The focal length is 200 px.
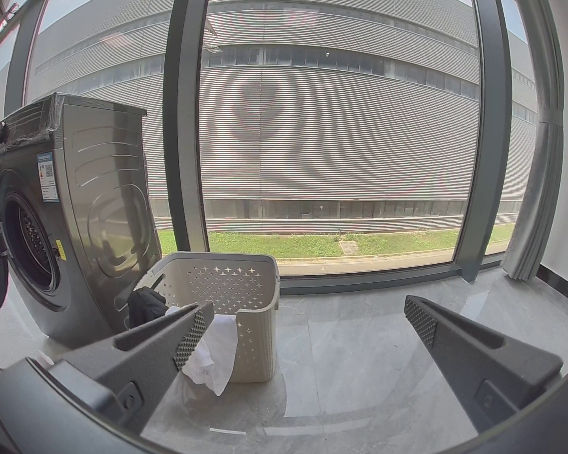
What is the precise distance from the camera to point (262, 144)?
76.8 centimetres

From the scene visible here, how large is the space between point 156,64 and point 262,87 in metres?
0.47

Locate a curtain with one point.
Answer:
(537, 195)

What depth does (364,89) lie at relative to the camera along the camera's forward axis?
67.1cm

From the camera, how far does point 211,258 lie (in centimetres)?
67.9

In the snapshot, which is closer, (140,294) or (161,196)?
(140,294)

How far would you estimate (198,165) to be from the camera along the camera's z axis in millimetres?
785

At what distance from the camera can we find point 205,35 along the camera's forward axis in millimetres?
578

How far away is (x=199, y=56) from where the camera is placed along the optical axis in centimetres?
61.0

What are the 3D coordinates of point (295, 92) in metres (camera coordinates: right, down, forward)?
(0.037, -0.524, 0.690)

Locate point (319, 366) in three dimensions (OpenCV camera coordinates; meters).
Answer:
(0.106, 0.462, 0.605)

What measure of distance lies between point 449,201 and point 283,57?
3.454 ft

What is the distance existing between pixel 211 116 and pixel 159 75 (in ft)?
0.95

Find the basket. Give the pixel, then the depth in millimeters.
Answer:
(231,289), 684 millimeters

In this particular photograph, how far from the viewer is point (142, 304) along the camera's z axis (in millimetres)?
423

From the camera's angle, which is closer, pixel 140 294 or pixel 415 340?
pixel 140 294

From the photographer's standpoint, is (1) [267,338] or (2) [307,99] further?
(2) [307,99]

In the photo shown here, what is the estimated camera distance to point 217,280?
67.5cm

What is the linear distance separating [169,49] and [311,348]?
1172 millimetres
